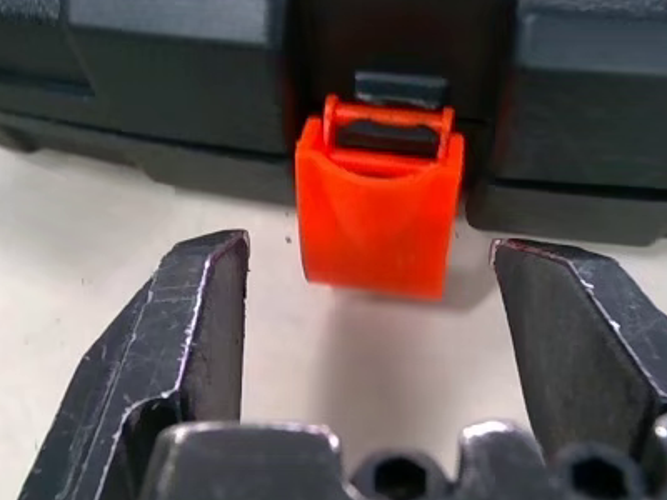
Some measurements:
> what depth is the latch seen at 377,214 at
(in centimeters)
I'd estimate 11.4 centimeters.
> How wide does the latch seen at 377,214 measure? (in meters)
Maybe 0.029 meters.
